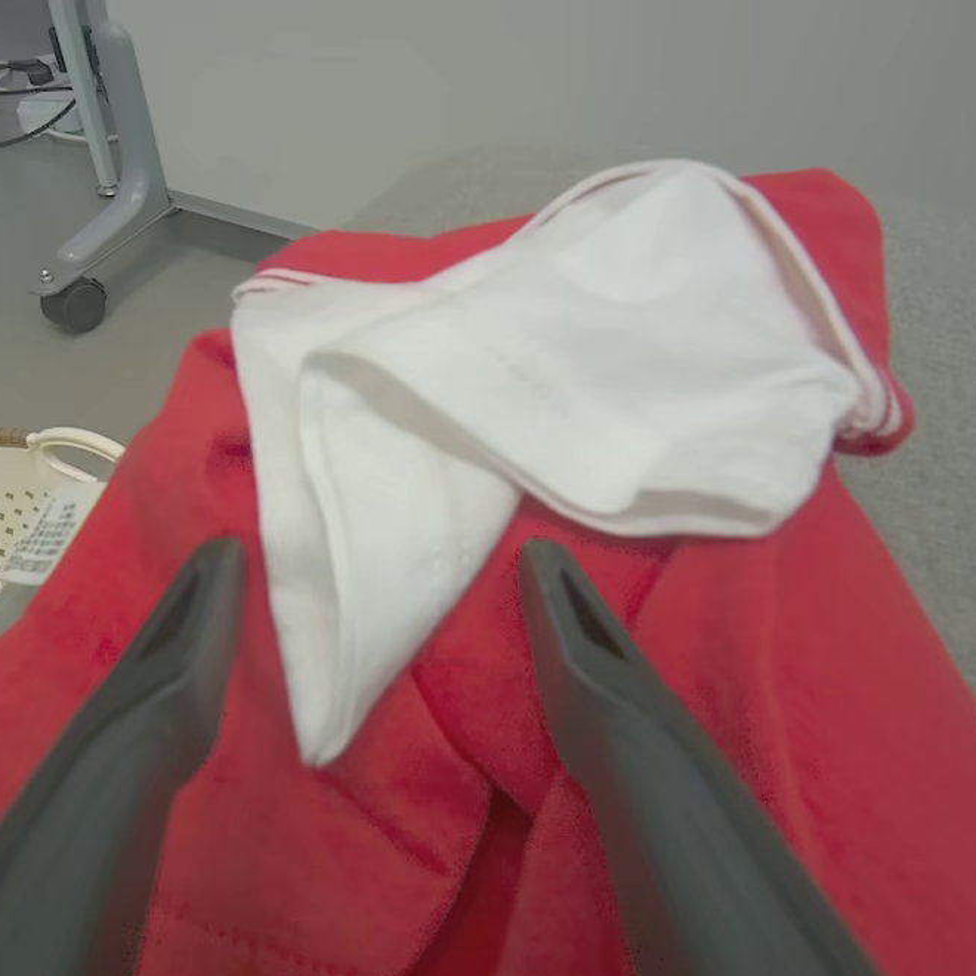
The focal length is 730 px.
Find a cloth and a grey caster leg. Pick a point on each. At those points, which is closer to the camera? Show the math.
Cloth: at (624, 371), depth ≈ 11.3 cm
Grey caster leg: at (73, 300), depth ≈ 78.1 cm
Depths: 11.3 < 78.1
Closer: cloth
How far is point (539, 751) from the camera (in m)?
0.096
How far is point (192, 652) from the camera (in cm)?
8.0
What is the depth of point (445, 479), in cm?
10.8
